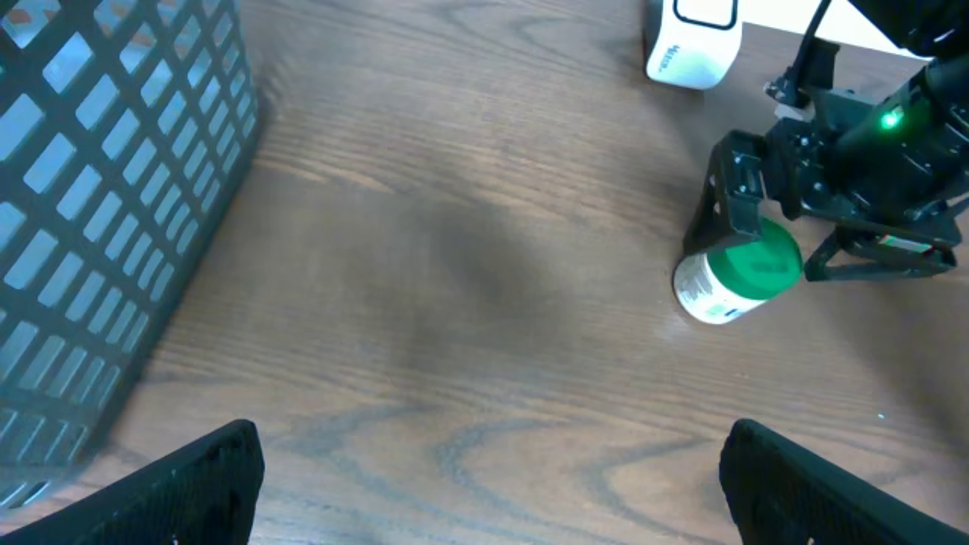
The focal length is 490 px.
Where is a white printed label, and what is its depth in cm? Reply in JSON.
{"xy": [715, 305], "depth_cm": 39.5}
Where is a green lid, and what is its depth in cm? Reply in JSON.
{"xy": [754, 267], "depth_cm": 35.3}
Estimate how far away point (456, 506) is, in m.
0.345
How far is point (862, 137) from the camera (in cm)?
24.5
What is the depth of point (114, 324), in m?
0.287
